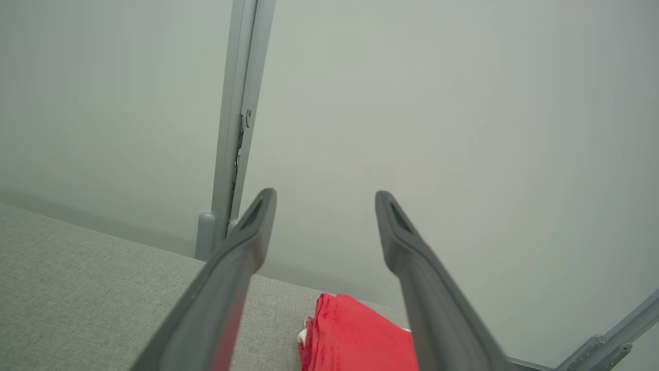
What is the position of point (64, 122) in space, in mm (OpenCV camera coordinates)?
(-539, -120, 492)

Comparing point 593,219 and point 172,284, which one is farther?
point 593,219

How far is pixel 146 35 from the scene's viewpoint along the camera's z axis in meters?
0.427

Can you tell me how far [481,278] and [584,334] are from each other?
0.382m

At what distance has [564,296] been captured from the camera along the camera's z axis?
0.633m

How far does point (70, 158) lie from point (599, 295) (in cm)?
131.9

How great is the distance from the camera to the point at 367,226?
0.585 meters

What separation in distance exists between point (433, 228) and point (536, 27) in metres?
0.419

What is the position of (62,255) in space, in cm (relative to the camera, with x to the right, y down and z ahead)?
(-30.1, 8.4, 27.1)

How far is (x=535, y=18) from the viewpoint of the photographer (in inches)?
15.96

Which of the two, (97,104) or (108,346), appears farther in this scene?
(97,104)

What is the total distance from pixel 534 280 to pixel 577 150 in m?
0.339

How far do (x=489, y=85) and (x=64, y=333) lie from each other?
0.651 metres

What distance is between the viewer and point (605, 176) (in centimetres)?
50.5

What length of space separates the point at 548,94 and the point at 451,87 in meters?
0.185

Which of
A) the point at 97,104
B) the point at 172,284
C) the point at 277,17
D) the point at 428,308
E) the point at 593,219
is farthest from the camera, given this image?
the point at 593,219

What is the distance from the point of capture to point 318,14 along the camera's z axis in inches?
16.15

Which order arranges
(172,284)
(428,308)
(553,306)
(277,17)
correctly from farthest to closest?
(553,306) → (277,17) → (172,284) → (428,308)

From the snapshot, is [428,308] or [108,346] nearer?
[428,308]

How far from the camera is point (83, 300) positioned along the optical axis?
0.766 ft

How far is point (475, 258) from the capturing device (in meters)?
0.598

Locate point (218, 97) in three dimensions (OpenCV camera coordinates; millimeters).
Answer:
(-207, -159, 475)

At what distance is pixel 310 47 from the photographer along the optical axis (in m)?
0.431
